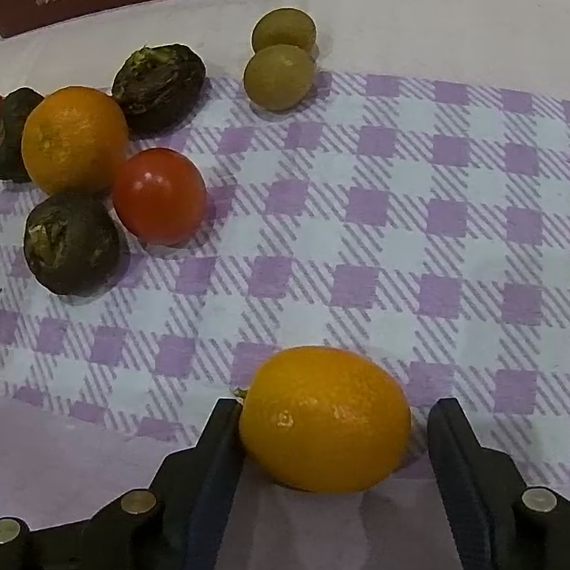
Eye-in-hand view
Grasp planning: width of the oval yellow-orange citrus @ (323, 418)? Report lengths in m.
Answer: Somewhere near 0.039 meters.
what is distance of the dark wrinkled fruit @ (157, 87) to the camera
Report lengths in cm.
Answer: Roughly 15.2 centimeters.
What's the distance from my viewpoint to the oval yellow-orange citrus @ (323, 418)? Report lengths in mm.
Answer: Its depth is about 102 millimeters.
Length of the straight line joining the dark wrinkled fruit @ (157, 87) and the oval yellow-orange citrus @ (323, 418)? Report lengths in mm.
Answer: Somewhere around 129 millimeters.
